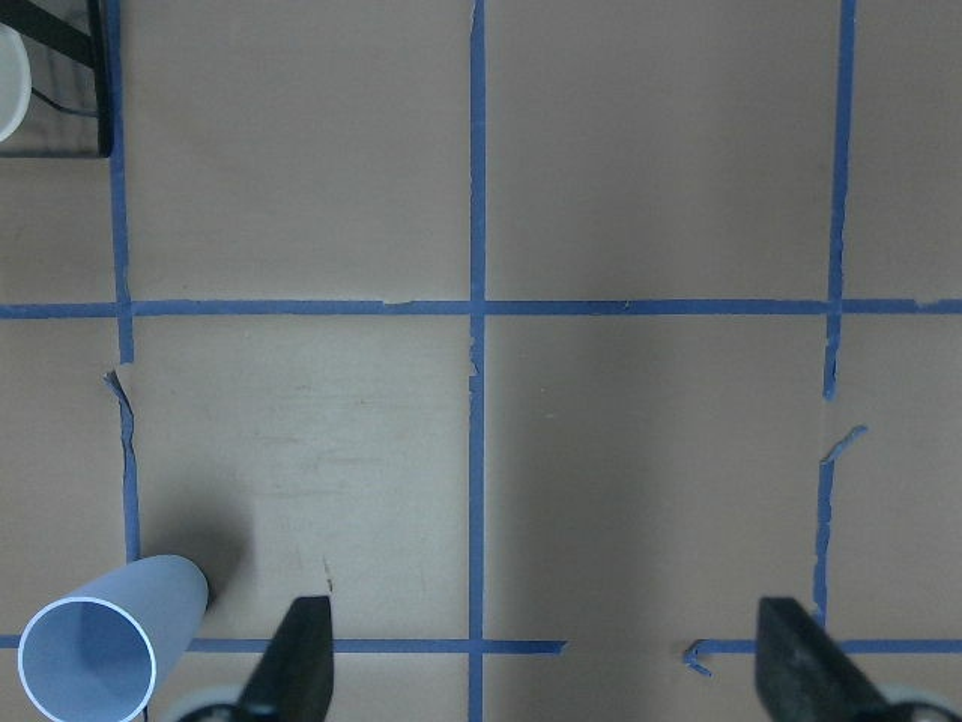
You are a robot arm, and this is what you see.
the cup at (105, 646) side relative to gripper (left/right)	left
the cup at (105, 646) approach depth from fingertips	27 cm
